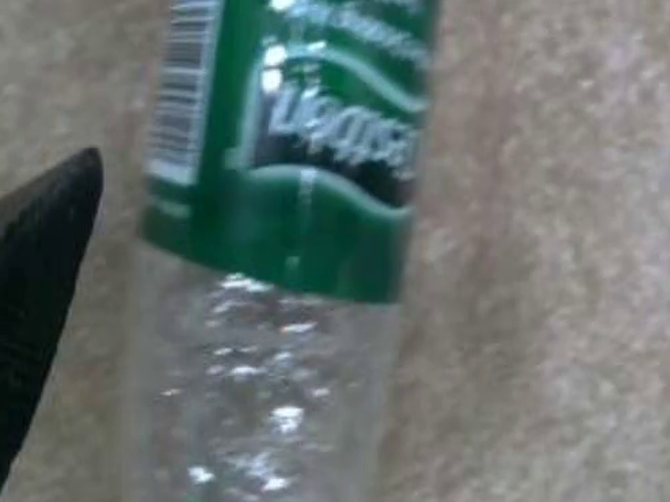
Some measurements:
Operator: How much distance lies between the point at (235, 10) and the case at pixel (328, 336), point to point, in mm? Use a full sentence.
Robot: I'd need a view that shows the case, and this one doesn't.
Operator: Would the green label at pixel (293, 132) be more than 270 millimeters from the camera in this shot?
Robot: Nope.
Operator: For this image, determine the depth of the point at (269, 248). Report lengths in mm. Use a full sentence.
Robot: The range from the camera to the point at (269, 248) is 121 millimeters.
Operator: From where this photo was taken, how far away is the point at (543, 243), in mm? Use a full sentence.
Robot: From the viewpoint of this photo, the point at (543, 243) is 204 millimeters away.
